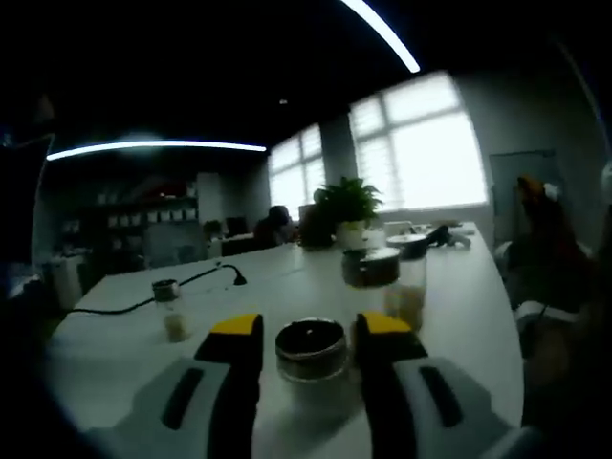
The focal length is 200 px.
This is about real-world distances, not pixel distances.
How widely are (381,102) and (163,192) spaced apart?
201.34 inches

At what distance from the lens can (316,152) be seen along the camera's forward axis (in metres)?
3.48

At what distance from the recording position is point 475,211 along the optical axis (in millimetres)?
1682

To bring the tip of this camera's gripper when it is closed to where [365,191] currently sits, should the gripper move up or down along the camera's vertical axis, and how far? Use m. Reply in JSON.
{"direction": "up", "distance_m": 0.240}

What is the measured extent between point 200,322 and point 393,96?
3110 millimetres

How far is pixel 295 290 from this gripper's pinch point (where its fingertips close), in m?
0.34

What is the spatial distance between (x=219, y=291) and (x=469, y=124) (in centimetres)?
272.5

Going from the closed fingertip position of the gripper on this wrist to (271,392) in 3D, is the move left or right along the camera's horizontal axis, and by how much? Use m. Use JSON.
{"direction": "left", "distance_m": 0.035}

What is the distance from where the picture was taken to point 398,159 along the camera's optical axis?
2371 millimetres

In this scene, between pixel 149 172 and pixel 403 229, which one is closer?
pixel 403 229

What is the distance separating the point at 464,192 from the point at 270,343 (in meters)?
2.44

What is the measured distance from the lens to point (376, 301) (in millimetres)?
153

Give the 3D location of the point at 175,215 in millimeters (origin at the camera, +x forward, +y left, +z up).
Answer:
(4126, 3366, 301)

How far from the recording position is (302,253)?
0.97m

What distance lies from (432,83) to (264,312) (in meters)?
2.99

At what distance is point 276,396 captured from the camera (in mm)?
132

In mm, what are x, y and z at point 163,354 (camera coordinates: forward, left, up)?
(172, 198, -170)

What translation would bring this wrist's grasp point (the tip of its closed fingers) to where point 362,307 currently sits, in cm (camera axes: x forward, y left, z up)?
(3.1, -4.6, -1.6)

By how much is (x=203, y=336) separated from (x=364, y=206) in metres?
0.93

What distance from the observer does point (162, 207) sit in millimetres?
3905

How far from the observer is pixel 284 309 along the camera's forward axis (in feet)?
1.11

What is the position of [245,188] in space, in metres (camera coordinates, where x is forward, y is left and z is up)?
(5.720, 1.991, 1.170)

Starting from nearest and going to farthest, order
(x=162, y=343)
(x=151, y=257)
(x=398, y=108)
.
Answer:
1. (x=162, y=343)
2. (x=151, y=257)
3. (x=398, y=108)

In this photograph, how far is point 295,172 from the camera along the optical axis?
3957 millimetres

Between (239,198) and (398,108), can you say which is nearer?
(398,108)

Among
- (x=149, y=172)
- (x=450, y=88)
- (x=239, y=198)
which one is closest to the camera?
(x=450, y=88)

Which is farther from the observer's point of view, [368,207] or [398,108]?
[398,108]
